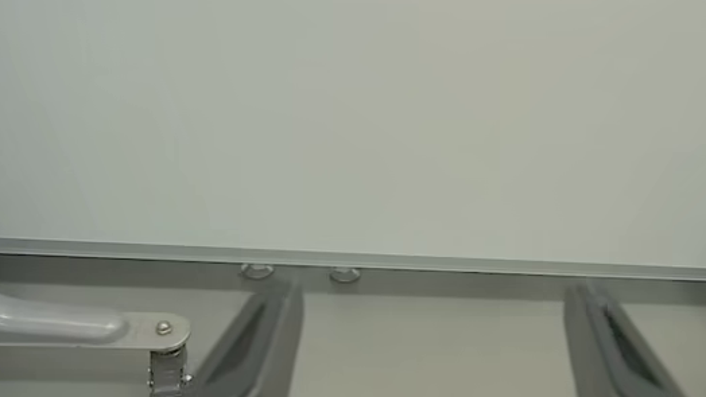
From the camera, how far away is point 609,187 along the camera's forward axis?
2.275 feet

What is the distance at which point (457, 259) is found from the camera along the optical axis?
0.744 metres

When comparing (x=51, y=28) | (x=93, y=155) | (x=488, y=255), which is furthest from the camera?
(x=488, y=255)

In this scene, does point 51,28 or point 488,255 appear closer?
point 51,28

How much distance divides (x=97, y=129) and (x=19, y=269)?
0.849 feet

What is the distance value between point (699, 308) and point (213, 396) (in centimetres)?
88.4

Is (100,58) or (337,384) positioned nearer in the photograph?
(100,58)

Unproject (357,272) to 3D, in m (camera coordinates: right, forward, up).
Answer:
(0.008, 0.819, -0.092)

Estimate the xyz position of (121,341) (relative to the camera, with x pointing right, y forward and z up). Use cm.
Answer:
(-21.3, 62.2, -13.3)

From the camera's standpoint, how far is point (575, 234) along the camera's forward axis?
0.728 meters

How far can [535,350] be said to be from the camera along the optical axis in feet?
2.414

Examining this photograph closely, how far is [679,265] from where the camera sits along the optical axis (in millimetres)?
758

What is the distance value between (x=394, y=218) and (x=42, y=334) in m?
0.354

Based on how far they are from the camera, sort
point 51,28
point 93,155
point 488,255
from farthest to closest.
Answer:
point 488,255
point 93,155
point 51,28

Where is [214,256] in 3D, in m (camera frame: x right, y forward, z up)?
(-0.148, 0.732, -0.064)

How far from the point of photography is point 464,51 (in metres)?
0.608

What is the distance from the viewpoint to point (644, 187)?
695 mm

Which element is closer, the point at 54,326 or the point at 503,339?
the point at 54,326

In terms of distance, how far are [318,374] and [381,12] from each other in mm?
368

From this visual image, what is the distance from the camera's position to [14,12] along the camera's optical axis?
58.1cm

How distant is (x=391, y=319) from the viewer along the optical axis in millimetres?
767

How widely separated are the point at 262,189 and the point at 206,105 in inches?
4.00

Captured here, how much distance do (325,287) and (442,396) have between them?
20.8 cm
